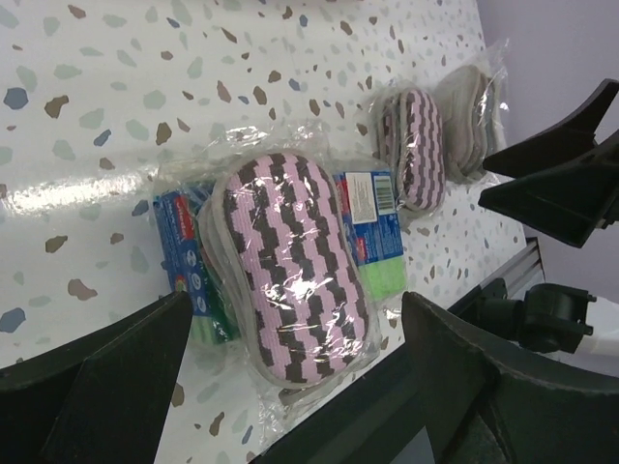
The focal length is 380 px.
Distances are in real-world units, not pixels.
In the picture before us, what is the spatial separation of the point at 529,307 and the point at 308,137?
0.380 m

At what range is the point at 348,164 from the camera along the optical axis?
0.417 m

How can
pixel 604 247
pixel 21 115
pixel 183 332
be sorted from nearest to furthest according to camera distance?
pixel 183 332 < pixel 21 115 < pixel 604 247

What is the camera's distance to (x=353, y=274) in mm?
262

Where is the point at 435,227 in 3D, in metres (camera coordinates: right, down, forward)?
(0.176, -0.011, 0.555)

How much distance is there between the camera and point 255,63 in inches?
14.66

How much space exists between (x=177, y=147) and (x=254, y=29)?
156 millimetres

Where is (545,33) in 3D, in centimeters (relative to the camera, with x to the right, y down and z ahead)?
(41.3, -36.3, 67.1)

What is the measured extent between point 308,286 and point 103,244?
0.512 ft

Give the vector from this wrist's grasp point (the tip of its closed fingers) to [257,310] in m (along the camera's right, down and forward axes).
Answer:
(-0.026, 0.021, 0.076)

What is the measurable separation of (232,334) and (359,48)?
0.391 meters

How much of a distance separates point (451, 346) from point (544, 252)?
822 mm

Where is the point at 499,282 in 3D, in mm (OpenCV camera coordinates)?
(321, 83, 655)

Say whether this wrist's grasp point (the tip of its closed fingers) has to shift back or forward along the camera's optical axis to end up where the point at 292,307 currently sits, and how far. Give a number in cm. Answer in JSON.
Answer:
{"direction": "forward", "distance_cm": 8.3}

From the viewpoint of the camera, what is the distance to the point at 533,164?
0.358 metres

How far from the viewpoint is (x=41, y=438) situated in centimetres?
6.6

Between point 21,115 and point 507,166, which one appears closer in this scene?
point 21,115

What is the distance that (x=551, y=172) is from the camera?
27.3 cm

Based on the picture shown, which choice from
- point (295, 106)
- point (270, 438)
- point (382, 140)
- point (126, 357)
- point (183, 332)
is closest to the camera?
point (126, 357)

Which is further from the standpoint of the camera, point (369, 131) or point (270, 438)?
point (369, 131)

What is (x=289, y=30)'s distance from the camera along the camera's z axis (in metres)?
0.404

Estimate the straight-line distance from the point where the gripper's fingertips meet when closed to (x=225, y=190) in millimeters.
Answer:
95

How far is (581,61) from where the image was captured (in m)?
0.645

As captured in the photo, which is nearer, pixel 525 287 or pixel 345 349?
pixel 345 349

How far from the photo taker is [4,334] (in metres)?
0.233

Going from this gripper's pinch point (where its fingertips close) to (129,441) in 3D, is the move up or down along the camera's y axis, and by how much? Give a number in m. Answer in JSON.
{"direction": "down", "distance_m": 0.029}

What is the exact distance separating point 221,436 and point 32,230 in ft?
0.710
